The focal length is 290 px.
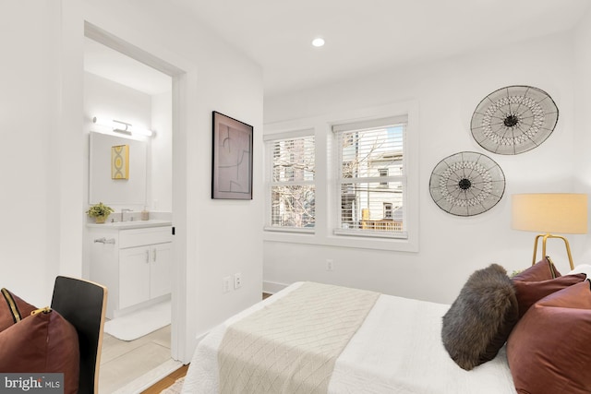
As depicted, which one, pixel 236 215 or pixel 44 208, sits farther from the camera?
pixel 236 215

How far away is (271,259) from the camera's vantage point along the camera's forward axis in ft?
12.6

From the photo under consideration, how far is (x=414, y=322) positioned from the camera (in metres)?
1.56

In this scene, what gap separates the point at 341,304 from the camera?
1.80 meters

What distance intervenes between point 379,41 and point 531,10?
110 centimetres

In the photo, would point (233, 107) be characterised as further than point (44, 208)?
Yes

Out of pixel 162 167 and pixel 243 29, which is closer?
pixel 243 29

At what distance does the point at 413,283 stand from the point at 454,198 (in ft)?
3.12

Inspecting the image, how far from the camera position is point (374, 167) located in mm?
3408

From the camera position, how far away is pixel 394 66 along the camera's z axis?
309 centimetres

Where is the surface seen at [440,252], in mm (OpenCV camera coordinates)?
(1429, 548, 2900)

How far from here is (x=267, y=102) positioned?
3939 mm

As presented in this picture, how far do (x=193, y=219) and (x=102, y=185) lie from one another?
1900mm

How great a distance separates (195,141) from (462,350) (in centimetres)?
207

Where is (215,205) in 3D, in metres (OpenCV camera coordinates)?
(-0.67, 0.07, 2.45)

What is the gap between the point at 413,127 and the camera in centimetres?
303

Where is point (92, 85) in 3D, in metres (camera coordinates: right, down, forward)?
(-2.26, -1.24, 3.27)

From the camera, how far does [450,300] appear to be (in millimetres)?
2865

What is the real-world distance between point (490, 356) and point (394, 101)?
8.53ft

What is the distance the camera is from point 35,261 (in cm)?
141

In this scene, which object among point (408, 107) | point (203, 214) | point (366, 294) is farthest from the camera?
point (408, 107)

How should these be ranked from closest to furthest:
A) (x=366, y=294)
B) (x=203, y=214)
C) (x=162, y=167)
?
1. (x=366, y=294)
2. (x=203, y=214)
3. (x=162, y=167)

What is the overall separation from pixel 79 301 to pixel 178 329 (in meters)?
1.33
